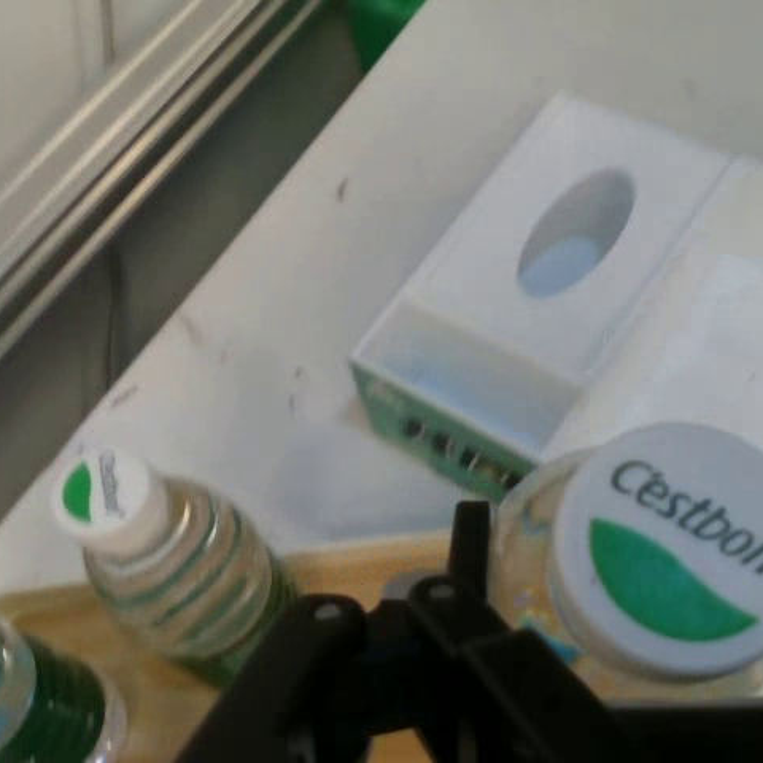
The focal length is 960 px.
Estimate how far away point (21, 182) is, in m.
0.665
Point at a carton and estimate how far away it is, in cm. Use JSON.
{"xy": [565, 302], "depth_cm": 45.5}
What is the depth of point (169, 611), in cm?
33.3
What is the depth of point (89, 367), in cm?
86.1
